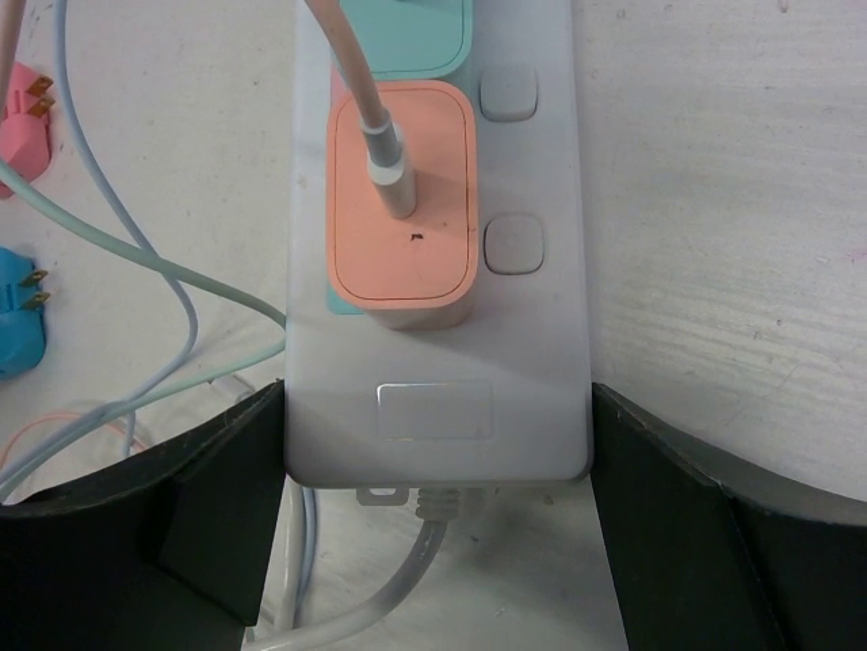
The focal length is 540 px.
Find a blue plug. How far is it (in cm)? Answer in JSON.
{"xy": [22, 299], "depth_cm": 26.7}
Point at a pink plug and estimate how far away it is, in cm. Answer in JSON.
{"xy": [25, 149], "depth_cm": 27.2}
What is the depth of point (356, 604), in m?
0.18
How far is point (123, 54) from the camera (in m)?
0.27
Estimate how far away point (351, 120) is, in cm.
10.5
